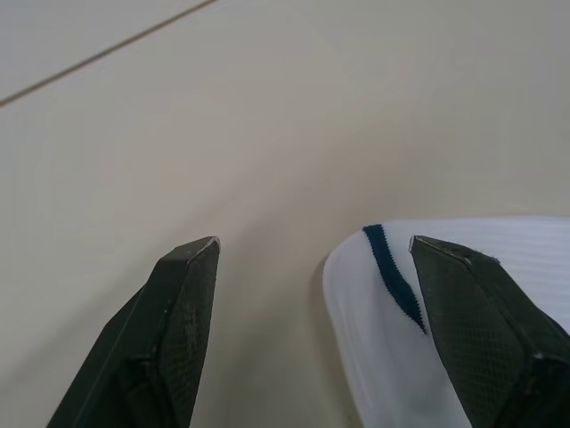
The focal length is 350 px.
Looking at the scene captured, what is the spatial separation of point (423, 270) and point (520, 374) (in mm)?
37

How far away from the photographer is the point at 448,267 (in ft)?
0.258

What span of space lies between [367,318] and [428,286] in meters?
0.032

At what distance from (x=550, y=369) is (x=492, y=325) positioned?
10 millimetres

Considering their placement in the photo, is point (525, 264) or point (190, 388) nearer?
point (190, 388)

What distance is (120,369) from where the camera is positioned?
54mm

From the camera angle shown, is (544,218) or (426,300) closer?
(426,300)

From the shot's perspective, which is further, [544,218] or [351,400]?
[544,218]

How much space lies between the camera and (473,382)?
0.068m

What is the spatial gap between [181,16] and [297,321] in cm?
19.4

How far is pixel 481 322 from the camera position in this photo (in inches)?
2.58

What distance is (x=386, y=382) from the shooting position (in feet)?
0.339

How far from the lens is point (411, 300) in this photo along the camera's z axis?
0.117 m

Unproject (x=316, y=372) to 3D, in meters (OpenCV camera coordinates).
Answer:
(0.009, 0.048, 0.106)

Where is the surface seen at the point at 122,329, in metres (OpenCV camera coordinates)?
(-0.028, 0.020, 0.060)

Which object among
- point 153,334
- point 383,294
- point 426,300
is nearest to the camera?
point 153,334

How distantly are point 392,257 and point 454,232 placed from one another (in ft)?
0.088

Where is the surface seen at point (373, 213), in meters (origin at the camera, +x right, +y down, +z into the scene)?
(0.033, 0.000, 0.136)

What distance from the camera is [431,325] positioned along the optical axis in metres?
0.088

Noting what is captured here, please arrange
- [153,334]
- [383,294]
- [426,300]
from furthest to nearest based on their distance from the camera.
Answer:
[383,294]
[426,300]
[153,334]

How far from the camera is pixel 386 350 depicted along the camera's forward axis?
0.108m

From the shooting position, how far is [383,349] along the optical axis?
4.27 inches
